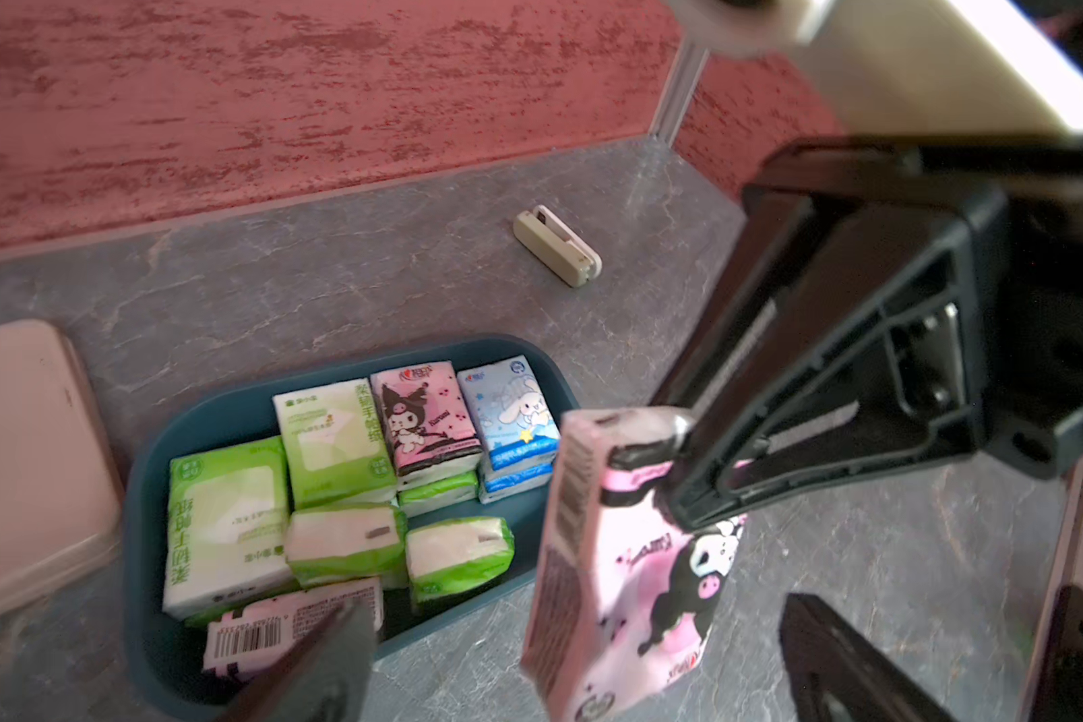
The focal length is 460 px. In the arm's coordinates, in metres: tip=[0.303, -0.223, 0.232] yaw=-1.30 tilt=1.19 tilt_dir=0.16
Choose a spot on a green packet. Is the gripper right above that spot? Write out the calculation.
Green packet: at (463, 549)
Spot straight below the gripper: (554, 644)
Offset right in the image ~ -0.022 m
Offset up in the image ~ 0.062 m
Image right, in the arm's axes = (cos(yaw), sin(yaw)) = (cos(-1.30), sin(-1.30)) = (0.267, -0.964)
Image up, in the arm's axes = (-sin(yaw), cos(yaw)) = (0.964, 0.267)
Move = offset right * image right + offset up * image up = -0.022 * (0.267, -0.964) + 0.062 * (0.964, 0.267) = (0.054, 0.038) m
Target = tip + move = (0.303, -0.223) + (0.054, 0.038) = (0.357, -0.185) m
Distance to move = sqrt(0.054**2 + 0.038**2) = 0.066 m
Lined up (within 0.02 m)? 0.066 >= 0.02, so no
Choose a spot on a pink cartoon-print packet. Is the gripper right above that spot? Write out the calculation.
Pink cartoon-print packet: at (630, 575)
Spot straight below the gripper: (554, 644)
Offset right in the image ~ 0.015 m
Offset up in the image ~ 0.012 m
Image right, in the arm's axes = (cos(yaw), sin(yaw)) = (cos(-1.30), sin(-1.30)) = (0.267, -0.964)
Image up, in the arm's axes = (-sin(yaw), cos(yaw)) = (0.964, 0.267)
Move = offset right * image right + offset up * image up = 0.015 * (0.267, -0.964) + 0.012 * (0.964, 0.267) = (0.016, -0.011) m
Target = tip + move = (0.303, -0.223) + (0.016, -0.011) = (0.319, -0.234) m
Distance to move = sqrt(0.016**2 + (-0.011)**2) = 0.019 m
Lined up (within 0.02 m)? 0.019 < 0.02, so yes
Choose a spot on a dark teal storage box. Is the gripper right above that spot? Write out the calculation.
Dark teal storage box: at (234, 418)
Spot straight below the gripper: (554, 644)
Offset right in the image ~ -0.167 m
Offset up in the image ~ 0.131 m
Image right, in the arm's axes = (cos(yaw), sin(yaw)) = (cos(-1.30), sin(-1.30)) = (0.267, -0.964)
Image up, in the arm's axes = (-sin(yaw), cos(yaw)) = (0.964, 0.267)
Move = offset right * image right + offset up * image up = -0.167 * (0.267, -0.964) + 0.131 * (0.964, 0.267) = (0.082, 0.196) m
Target = tip + move = (0.303, -0.223) + (0.082, 0.196) = (0.385, -0.027) m
Distance to move = sqrt(0.082**2 + 0.196**2) = 0.212 m
Lined up (within 0.02 m)? 0.212 >= 0.02, so no
